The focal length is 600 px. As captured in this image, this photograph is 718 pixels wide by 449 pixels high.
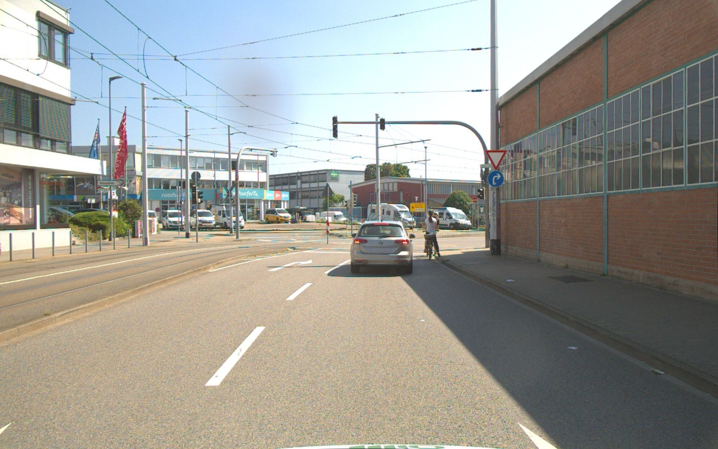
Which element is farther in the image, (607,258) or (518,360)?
(607,258)

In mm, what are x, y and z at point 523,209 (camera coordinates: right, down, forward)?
(5376, -375, 20481)

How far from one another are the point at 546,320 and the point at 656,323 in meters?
1.58

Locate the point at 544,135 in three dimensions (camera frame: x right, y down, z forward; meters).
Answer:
(5.45, -2.46, 18.29)

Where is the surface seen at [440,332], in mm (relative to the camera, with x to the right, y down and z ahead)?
(1052, 1469, 8357)

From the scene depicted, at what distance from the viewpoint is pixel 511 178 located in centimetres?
2205

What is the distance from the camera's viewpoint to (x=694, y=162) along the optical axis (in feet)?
34.0

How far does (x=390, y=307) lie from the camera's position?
1062cm

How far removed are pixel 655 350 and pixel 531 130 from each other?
13.6 m

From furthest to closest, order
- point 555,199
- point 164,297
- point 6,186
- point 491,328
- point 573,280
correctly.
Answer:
point 6,186
point 555,199
point 573,280
point 164,297
point 491,328

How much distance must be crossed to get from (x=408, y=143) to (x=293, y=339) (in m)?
42.7

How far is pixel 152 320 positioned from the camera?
9208 millimetres

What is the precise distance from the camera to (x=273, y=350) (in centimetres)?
713

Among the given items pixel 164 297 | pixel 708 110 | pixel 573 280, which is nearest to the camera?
pixel 708 110

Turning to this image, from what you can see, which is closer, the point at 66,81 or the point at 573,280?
the point at 573,280

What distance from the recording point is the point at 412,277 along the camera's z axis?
16335mm

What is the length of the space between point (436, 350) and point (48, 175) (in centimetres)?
3000

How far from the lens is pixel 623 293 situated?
1098 cm

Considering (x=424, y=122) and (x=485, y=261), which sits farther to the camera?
(x=424, y=122)

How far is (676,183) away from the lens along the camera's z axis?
425 inches

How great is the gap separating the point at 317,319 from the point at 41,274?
1023cm

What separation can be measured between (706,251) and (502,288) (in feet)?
14.1

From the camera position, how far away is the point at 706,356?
20.8 ft
